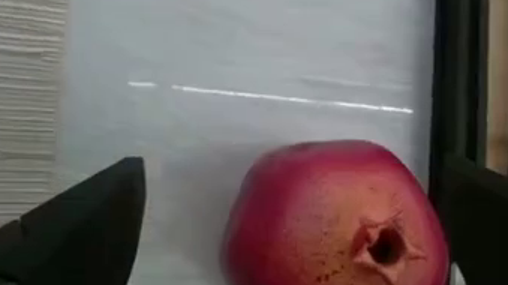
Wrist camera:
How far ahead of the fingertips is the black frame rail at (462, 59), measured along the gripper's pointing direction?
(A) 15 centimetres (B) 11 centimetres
(A)
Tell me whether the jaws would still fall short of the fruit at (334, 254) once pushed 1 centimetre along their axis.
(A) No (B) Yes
(B)
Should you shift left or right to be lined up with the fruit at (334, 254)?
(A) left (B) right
(B)
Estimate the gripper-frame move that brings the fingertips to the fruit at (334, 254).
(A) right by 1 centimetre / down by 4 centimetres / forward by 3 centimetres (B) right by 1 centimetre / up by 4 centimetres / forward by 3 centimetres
(A)
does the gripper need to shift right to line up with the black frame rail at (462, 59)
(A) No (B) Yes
(B)
